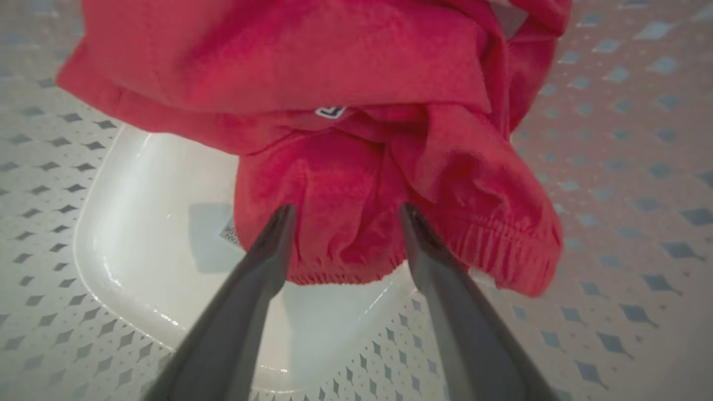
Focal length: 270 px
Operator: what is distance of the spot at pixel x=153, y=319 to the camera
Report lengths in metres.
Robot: 0.167 metres
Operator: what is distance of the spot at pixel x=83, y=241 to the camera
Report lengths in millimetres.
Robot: 156 millimetres
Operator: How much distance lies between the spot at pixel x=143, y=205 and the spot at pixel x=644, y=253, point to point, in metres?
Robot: 0.247 metres
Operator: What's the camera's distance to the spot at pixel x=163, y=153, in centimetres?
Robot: 16.3 centimetres
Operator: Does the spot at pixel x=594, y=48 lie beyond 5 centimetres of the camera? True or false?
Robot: True
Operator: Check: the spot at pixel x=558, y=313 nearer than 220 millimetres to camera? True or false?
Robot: True
